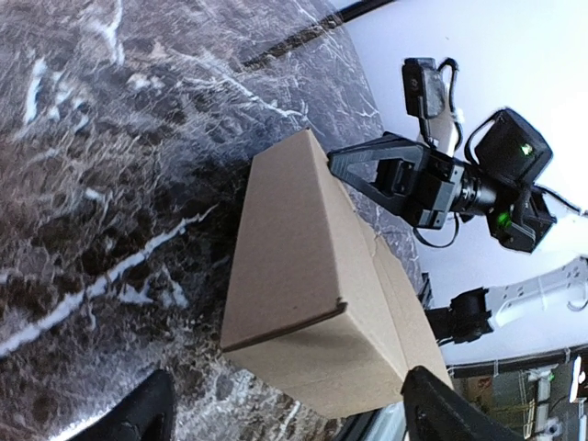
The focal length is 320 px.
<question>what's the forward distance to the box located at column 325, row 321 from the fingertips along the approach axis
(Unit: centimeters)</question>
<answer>2.0 centimeters</answer>
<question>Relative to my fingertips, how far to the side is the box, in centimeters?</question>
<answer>right: 1.1 centimeters</answer>
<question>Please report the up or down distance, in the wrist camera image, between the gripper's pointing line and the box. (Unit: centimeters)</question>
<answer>up: 1.3 centimeters</answer>
